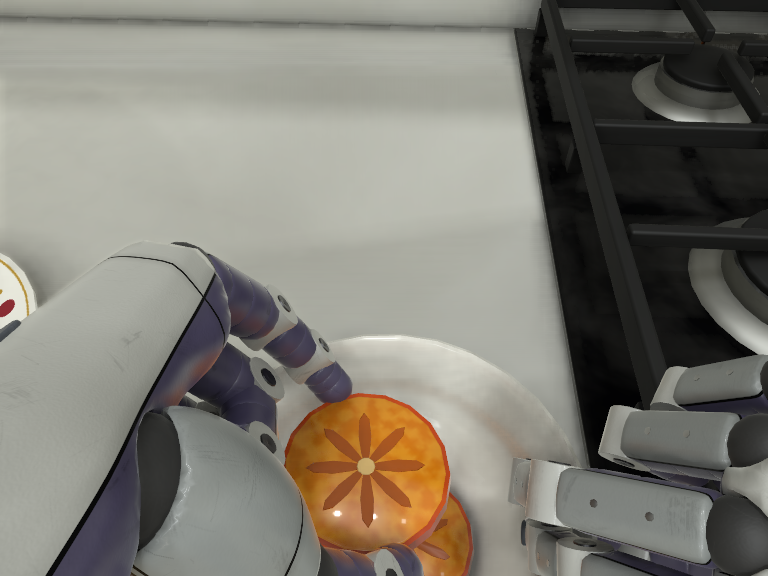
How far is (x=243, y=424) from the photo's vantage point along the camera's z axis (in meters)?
0.156

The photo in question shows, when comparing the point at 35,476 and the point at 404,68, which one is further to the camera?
the point at 404,68

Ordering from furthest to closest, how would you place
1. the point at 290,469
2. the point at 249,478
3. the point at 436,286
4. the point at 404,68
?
the point at 404,68
the point at 436,286
the point at 290,469
the point at 249,478

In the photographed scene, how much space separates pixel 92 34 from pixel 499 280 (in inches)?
19.15

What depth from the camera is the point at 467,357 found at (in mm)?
238

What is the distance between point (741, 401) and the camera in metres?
0.147

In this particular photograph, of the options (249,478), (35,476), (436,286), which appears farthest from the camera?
(436,286)

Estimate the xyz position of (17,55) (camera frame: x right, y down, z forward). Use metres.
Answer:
(-0.346, -0.219, 0.539)

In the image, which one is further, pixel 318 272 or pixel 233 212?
pixel 233 212

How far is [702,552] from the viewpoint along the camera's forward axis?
0.126 m

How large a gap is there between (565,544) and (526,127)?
35.8 centimetres

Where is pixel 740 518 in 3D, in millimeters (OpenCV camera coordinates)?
(76, 49, 122)

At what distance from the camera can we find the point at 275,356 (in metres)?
0.187

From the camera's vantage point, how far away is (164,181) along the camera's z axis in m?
0.414

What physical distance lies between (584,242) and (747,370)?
22.0 centimetres

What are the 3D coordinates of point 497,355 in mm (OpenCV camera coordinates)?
(62, 37, 313)

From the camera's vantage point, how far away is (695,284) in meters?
0.332

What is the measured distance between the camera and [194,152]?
436 mm

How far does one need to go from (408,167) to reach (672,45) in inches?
8.90

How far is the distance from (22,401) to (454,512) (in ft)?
0.658

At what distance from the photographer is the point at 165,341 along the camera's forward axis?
105 millimetres

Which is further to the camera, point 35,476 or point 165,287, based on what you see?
point 165,287

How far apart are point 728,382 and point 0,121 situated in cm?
53.7
